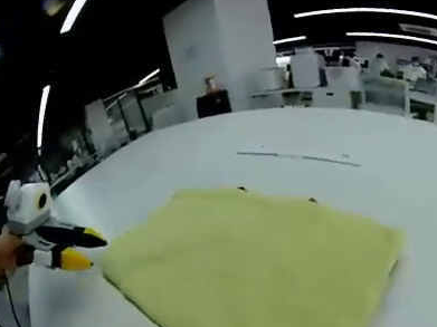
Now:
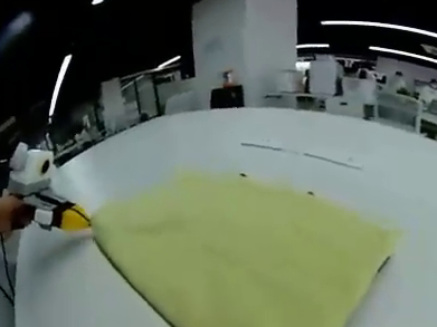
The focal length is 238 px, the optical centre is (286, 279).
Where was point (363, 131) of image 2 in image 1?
[355, 122]
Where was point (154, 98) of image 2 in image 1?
[141, 114]
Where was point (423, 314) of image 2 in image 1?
[435, 312]
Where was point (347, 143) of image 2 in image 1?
[340, 138]
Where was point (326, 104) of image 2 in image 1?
[313, 97]
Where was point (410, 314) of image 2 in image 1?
[423, 314]
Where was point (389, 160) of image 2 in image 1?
[385, 150]
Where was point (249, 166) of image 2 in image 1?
[247, 177]
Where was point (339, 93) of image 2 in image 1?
[323, 83]
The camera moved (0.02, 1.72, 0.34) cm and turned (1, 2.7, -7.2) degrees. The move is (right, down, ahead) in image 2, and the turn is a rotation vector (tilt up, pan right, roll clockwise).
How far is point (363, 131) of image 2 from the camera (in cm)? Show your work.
Same point in image 1: (355, 122)
Lens distortion: too large to triangulate
Estimated depth ≈ 60.6 cm
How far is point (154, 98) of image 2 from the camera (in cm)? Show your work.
Same point in image 1: (141, 114)
Lens distortion: too large to triangulate
Estimated depth ≈ 350.6 cm
